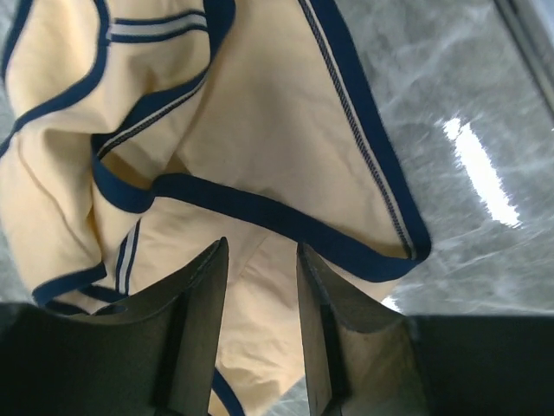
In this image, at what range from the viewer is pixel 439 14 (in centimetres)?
14.3

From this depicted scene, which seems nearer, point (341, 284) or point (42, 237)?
point (341, 284)

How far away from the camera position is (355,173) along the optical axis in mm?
167

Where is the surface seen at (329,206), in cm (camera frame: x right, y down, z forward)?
(2.7, -0.2, 17.3)

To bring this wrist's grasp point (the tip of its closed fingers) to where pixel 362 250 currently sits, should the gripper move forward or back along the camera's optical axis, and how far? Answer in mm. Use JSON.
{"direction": "forward", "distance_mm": 21}

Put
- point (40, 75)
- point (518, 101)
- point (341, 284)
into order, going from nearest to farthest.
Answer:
point (341, 284), point (518, 101), point (40, 75)

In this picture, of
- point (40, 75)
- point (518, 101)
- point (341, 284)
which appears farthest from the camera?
point (40, 75)

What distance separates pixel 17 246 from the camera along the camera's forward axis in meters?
0.148

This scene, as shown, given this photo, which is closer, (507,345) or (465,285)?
(507,345)

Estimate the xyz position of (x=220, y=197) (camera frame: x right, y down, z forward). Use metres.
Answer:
(-0.030, -0.007, 0.184)

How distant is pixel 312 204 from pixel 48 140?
121 mm

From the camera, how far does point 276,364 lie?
0.203 m

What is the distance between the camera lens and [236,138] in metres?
0.176

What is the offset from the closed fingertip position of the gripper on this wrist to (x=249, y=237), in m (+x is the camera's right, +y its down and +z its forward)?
(-0.008, -0.003, 0.038)

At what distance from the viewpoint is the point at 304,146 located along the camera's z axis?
169 mm

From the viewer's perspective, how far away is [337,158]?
0.547 ft

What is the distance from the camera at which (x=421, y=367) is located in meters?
0.031

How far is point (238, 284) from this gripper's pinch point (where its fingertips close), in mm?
55

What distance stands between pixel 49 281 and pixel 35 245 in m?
0.017

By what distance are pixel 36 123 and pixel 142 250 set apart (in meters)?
0.092

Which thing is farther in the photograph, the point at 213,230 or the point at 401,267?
the point at 213,230

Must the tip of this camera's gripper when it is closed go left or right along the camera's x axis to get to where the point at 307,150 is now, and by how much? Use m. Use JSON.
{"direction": "right", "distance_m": 0.022}

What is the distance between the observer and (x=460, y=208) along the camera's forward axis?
0.159 meters

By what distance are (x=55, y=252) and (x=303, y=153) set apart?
122 mm

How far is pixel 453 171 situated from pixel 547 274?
0.066 metres

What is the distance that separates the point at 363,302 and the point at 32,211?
14.2 cm

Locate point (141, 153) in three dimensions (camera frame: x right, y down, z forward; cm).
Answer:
(-6.6, -2.8, 16.5)
